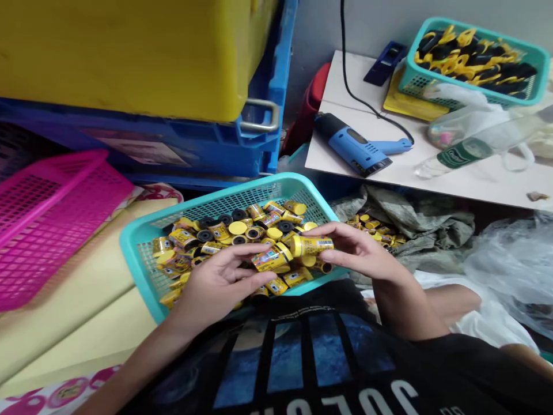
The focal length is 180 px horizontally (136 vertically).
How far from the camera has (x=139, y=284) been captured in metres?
0.29

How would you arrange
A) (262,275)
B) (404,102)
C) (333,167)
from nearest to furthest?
(262,275)
(333,167)
(404,102)

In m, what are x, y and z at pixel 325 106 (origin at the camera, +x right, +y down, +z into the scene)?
(0.143, -0.385, 0.527)

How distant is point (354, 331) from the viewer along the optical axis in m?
0.17

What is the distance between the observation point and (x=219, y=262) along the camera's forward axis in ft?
0.62

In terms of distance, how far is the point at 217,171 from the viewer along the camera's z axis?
0.41 meters

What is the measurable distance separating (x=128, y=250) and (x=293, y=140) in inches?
28.81

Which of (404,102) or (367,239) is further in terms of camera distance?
(404,102)

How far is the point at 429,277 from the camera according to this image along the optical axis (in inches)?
21.98

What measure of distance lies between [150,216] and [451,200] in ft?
3.70

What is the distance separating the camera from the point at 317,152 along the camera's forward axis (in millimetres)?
461

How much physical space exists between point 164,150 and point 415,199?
0.88 meters

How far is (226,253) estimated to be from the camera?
0.637ft

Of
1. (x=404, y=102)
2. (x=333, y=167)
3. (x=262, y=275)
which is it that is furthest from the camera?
(x=404, y=102)

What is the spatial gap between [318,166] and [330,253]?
0.33 m

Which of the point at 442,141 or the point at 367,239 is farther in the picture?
the point at 442,141

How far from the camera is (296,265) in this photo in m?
0.33

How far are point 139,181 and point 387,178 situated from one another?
58.6 cm

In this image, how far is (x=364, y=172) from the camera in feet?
1.35

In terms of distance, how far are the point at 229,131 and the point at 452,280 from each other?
31.79 inches

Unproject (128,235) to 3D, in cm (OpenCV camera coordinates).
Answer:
(-25.0, 6.2, 30.8)

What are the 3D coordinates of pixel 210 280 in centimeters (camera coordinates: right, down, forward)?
(-6.7, 9.8, 18.2)

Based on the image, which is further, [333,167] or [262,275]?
[333,167]
